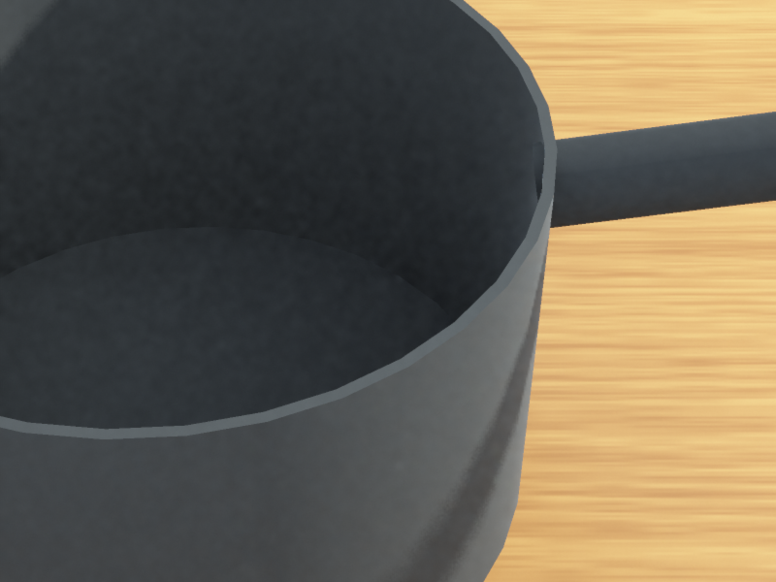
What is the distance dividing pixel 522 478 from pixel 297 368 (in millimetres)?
77

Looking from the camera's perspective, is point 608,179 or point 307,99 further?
point 307,99

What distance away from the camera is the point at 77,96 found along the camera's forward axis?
0.585 m

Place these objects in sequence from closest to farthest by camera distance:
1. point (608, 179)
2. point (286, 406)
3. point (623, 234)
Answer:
point (286, 406) → point (608, 179) → point (623, 234)

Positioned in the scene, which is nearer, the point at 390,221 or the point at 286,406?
the point at 286,406

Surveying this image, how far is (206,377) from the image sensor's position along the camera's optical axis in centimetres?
57.9

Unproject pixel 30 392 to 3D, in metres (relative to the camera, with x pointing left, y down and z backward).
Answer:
(0.106, 0.030, -0.574)

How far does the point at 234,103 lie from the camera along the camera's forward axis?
23.40 inches

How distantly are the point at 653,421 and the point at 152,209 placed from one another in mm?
174

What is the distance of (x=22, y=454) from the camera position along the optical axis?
0.418 metres

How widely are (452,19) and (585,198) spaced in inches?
3.13

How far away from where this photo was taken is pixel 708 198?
1.570 ft

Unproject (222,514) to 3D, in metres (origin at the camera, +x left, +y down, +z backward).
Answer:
(0.037, 0.050, -0.433)

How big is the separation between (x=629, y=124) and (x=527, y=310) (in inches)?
8.60

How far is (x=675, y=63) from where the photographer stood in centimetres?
70.0

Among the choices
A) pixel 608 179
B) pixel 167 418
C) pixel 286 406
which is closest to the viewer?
pixel 286 406

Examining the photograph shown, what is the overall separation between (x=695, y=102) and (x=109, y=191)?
21.2 centimetres

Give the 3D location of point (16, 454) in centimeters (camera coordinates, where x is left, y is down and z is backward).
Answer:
(8.0, 3.5, -41.9)

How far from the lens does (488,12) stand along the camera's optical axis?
72.3 centimetres

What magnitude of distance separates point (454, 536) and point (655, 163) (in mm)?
107

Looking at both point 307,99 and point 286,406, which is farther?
point 307,99

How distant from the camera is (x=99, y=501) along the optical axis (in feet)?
1.398

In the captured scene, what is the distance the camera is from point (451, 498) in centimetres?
47.7
